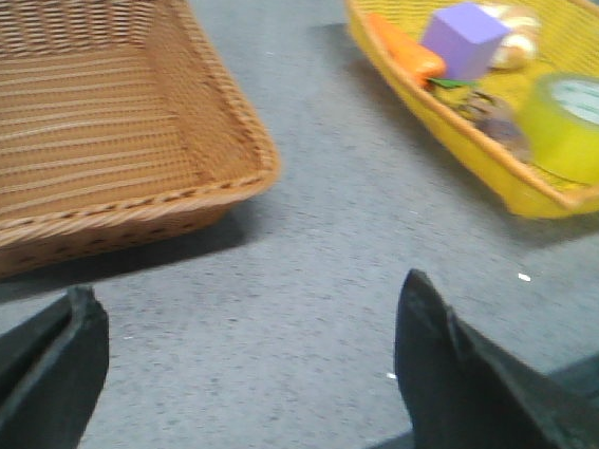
After a quarter turn clockwise of the image, which of the purple cube @ (462, 33) or the tape lies closer to the left edge?
Answer:
The tape.
After mirroring the image top-to-bottom, which would appear higher, the tape or the purple cube @ (462, 33)?
Answer:
The tape.
After releasing the tape, which way in the camera image should the wrist move to get to the purple cube @ (462, 33), right or left?
Answer:
Left.
If I tell a helper to swap the tape with the purple cube @ (462, 33), in which direction would they carry the purple cube @ (462, 33) across the image, right or left?
Answer:
Right.
Once the photo is flipped left to right, which side of the frame holds the brown wicker basket @ (91, 128), right or left?
Answer:
Right.
Would cropping away the left half of this picture keep the part of the brown wicker basket @ (91, 128) in view?
Answer:
No.
